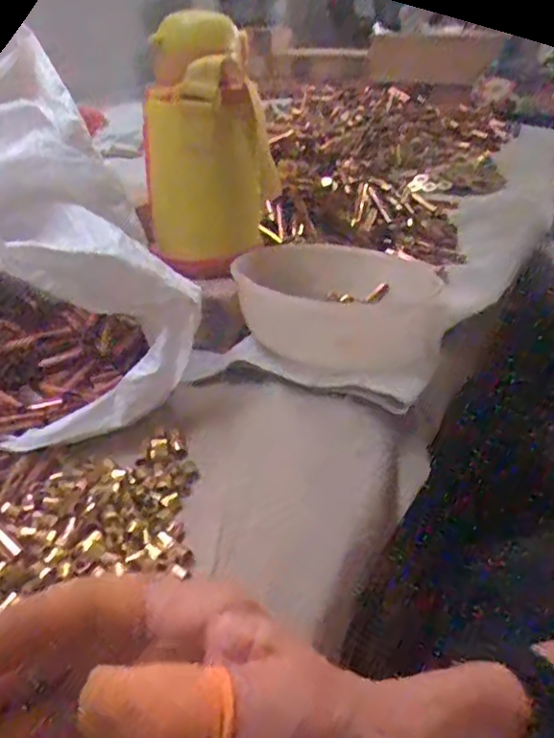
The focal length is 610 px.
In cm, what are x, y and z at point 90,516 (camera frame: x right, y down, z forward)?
(-10.4, 8.2, 33.8)

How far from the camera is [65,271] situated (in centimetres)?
35.9

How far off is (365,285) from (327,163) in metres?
0.146

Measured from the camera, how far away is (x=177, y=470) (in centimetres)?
37.5

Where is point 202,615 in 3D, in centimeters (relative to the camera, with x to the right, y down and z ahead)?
(-2.3, 7.5, 18.5)

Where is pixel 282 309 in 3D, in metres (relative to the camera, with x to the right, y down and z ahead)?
(0.004, -0.042, 0.428)

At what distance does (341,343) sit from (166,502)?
15.9 cm

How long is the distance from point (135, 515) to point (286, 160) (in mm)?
375

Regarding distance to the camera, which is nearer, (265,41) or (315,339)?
(315,339)

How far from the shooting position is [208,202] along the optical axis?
46.1cm

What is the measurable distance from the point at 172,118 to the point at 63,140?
0.252 feet

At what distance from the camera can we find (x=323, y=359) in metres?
0.429

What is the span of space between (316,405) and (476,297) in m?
0.202

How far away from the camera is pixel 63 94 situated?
0.434 metres

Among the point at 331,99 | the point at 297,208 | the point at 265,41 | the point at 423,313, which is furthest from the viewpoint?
the point at 265,41

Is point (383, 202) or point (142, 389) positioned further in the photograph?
point (383, 202)

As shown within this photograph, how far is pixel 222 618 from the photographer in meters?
0.185

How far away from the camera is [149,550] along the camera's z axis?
1.073 ft

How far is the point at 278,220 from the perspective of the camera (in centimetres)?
56.8

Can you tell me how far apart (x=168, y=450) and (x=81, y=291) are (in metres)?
0.114

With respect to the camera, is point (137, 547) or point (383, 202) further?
point (383, 202)

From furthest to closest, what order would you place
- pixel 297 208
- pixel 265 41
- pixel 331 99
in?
pixel 265 41 > pixel 331 99 > pixel 297 208

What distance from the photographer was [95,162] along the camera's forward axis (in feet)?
1.399
